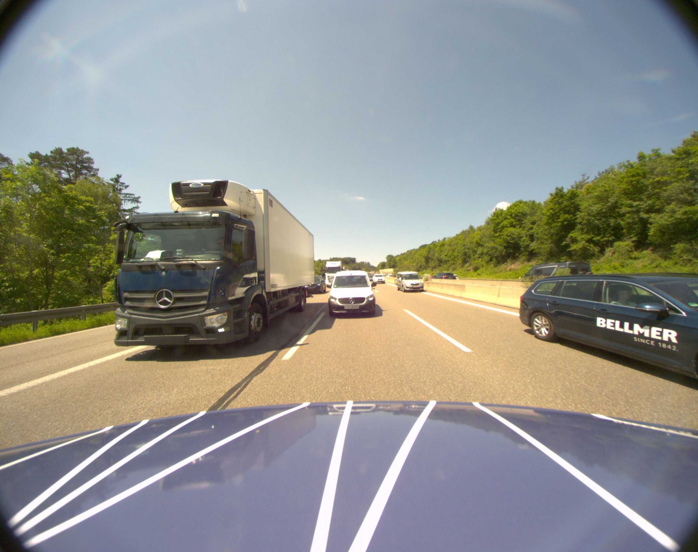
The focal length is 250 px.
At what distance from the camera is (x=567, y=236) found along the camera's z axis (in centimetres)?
4223

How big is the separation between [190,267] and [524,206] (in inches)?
2622

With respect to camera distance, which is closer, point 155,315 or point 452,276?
point 155,315

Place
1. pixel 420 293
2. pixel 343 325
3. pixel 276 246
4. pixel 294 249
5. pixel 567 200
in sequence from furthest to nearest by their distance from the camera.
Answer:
pixel 567 200
pixel 420 293
pixel 294 249
pixel 343 325
pixel 276 246

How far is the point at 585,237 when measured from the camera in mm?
37766

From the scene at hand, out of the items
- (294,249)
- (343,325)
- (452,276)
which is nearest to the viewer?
(343,325)

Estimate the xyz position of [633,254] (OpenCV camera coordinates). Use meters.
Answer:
(37.16, -3.15, 32.20)

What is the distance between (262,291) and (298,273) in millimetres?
3655

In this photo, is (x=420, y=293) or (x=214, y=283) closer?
(x=214, y=283)

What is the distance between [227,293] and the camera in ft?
16.0

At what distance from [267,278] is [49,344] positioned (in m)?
6.60

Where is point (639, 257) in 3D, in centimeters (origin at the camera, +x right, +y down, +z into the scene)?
(3738, -268, 3163)

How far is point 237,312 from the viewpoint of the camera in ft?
16.8

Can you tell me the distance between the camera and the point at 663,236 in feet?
104

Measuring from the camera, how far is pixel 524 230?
5480 centimetres

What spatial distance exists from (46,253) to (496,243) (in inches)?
2768

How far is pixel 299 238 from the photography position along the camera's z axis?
10.3 m

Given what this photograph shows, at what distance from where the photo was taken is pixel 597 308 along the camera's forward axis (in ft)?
15.8

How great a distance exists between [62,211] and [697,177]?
56.6m

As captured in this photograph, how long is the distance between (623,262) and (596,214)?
32.0 ft

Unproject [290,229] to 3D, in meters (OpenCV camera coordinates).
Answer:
(-2.22, -1.82, 9.01)

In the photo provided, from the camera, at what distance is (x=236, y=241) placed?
596 cm

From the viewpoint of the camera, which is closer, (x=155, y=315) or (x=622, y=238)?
(x=155, y=315)
